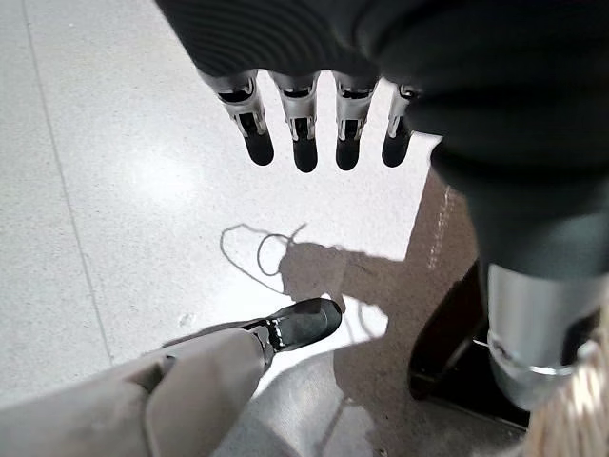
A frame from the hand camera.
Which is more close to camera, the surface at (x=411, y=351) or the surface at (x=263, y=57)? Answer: surface at (x=263, y=57)
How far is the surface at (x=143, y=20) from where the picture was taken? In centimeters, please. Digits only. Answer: 61
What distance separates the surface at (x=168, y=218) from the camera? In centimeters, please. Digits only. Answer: 52
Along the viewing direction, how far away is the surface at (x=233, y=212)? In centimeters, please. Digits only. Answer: 54
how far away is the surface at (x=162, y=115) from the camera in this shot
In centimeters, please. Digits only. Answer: 56
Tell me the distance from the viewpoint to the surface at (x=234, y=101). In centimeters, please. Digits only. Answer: 13
